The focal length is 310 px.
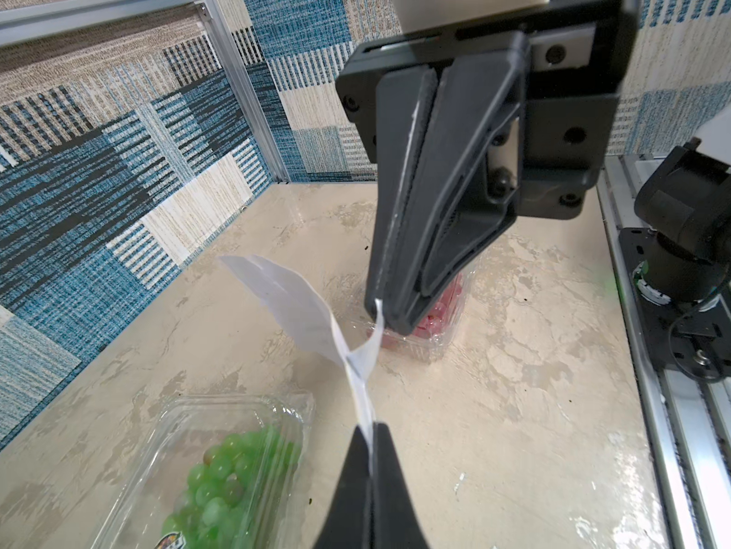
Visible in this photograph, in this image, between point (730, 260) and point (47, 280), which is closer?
point (730, 260)

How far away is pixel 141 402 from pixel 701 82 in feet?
2.96

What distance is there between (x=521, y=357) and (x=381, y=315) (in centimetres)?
29.7

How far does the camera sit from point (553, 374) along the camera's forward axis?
1.021 ft

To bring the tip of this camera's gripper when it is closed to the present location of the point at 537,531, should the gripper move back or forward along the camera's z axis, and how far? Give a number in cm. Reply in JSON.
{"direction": "forward", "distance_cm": 14.0}

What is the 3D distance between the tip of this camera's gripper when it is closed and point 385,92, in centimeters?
11.2

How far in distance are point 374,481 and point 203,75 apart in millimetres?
810

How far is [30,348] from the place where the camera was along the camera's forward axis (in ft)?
1.51

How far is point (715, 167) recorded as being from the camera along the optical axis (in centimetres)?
24.7

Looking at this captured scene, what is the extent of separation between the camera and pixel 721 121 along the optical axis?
9.63 inches

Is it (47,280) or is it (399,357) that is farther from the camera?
(47,280)

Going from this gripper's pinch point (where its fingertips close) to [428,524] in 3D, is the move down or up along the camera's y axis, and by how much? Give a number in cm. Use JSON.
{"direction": "down", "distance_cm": 14.4}

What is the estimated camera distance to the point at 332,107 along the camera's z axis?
68.3 centimetres

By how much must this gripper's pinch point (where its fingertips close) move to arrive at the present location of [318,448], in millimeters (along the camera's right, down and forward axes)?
(-51, 117, 222)

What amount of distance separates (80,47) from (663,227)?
0.80m

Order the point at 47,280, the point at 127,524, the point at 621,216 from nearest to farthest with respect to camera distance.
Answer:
the point at 127,524 → the point at 621,216 → the point at 47,280

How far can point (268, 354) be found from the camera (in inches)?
16.49

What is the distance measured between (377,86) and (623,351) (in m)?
0.36

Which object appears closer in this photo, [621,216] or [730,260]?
[730,260]

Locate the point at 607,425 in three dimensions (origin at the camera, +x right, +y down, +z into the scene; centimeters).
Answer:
(21.7, 12.6, 27.1)

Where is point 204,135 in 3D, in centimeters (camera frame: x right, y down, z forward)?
(-34.8, -28.3, 67.3)

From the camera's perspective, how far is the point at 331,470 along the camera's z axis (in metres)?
0.30

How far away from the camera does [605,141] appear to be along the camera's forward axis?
111 millimetres

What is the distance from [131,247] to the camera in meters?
0.57

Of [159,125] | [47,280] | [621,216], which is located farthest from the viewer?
[159,125]

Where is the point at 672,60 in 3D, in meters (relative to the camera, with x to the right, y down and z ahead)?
(0.456, -0.297, 0.431)

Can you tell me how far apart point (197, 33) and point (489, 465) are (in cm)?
85.4
